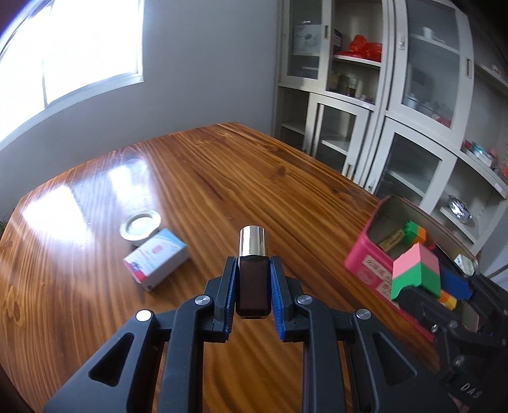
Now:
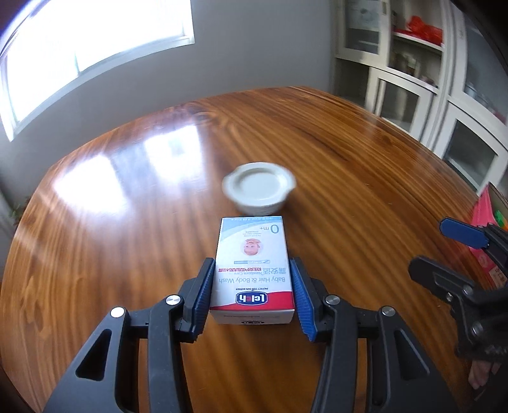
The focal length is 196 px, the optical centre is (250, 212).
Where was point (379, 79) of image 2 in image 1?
[318, 104]
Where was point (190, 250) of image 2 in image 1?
[101, 265]
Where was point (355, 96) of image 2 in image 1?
[299, 121]
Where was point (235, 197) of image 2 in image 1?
[123, 233]
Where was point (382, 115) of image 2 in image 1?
[321, 138]
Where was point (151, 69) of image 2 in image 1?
[107, 106]
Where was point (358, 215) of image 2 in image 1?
[207, 243]
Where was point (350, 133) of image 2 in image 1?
[243, 170]
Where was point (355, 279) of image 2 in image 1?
[187, 288]
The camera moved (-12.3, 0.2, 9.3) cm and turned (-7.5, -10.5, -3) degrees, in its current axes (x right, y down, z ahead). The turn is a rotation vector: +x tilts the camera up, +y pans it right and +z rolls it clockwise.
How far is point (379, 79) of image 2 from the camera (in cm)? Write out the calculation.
Match in image 1: (318, 104)
Lens distortion: too large to triangulate
Estimated depth ≈ 77.7 cm
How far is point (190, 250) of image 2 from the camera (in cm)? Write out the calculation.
Match in image 1: (101, 265)
Lens distortion: too large to triangulate
Estimated depth ≈ 16.4 cm
